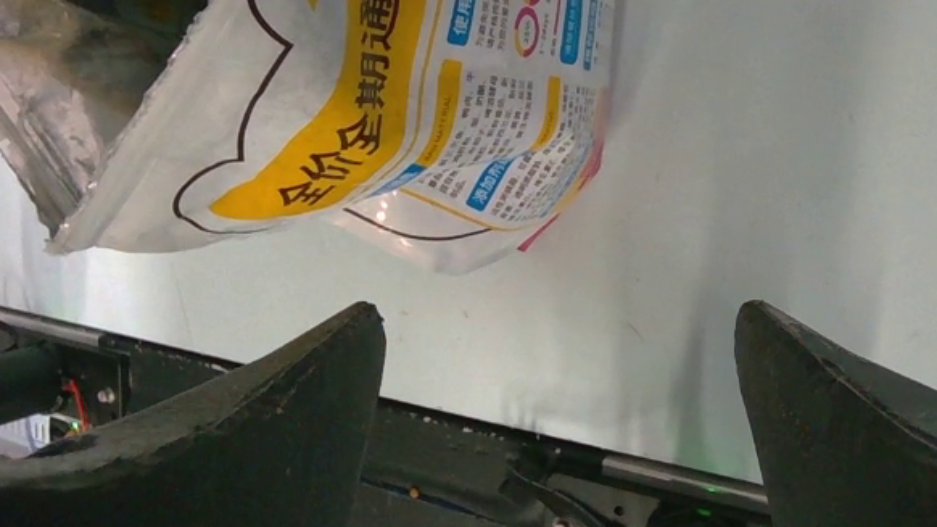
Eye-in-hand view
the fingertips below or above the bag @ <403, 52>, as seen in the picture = below
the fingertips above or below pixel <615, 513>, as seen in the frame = above
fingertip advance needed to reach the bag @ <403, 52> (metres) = 0.10
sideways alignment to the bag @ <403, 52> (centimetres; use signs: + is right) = -5
